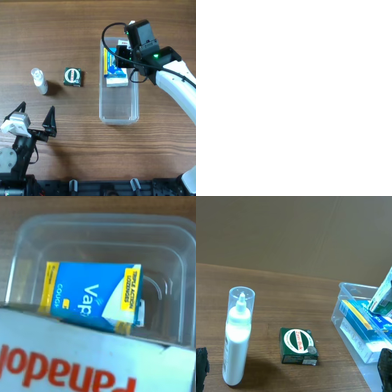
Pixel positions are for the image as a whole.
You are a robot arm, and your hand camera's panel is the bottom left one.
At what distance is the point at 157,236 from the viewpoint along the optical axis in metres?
0.161

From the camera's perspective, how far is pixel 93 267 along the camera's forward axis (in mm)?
183

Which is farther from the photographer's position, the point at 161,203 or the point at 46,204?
the point at 46,204

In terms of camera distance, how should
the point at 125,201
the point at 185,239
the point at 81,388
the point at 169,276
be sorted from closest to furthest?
the point at 81,388 → the point at 185,239 → the point at 169,276 → the point at 125,201

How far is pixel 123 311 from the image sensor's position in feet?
0.552

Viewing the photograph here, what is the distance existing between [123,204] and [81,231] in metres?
0.119

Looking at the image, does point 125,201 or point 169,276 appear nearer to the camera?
point 169,276

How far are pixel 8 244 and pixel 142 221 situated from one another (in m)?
0.194

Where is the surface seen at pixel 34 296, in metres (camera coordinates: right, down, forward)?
(-0.054, 0.002, 0.191)

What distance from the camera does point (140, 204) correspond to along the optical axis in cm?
26.2

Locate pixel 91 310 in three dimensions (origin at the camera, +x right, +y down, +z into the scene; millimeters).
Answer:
(-5, 13, 173)

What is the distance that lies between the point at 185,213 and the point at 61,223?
15.4 centimetres

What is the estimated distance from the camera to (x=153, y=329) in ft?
0.782

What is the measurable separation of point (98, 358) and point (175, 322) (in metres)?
0.196

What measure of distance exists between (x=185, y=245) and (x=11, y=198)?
24.1 centimetres

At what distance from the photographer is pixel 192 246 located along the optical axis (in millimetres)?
146

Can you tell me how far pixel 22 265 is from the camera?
0.174m

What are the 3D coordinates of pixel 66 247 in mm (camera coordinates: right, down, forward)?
(-28, -41, 200)

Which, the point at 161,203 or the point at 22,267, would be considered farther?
the point at 161,203

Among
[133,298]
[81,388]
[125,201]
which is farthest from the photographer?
[125,201]

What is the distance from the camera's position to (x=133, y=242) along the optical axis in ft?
0.577

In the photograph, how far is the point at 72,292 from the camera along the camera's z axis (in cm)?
18.1
